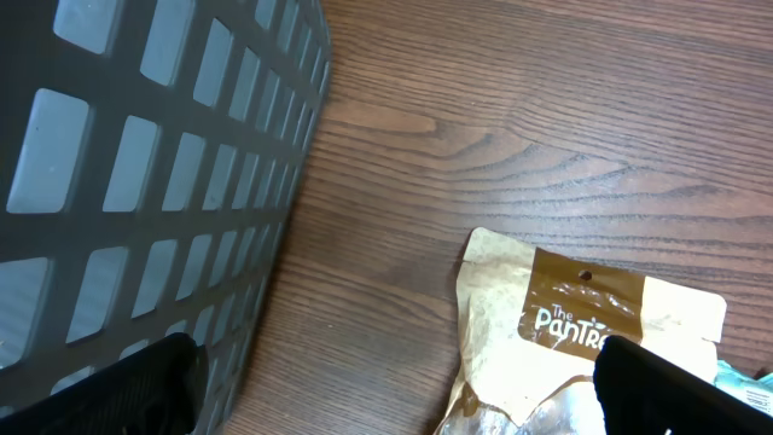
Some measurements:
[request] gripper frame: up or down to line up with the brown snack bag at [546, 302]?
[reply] Move down.
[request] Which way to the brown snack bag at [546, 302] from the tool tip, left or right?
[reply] Right, judging by the image.
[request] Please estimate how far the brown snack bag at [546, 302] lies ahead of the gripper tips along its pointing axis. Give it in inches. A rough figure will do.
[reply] 5 inches from the fingertips.
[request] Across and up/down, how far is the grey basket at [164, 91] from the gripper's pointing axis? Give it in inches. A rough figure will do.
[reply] Go 2 inches left and 2 inches up.
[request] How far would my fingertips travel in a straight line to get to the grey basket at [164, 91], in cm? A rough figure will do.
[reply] roughly 9 centimetres
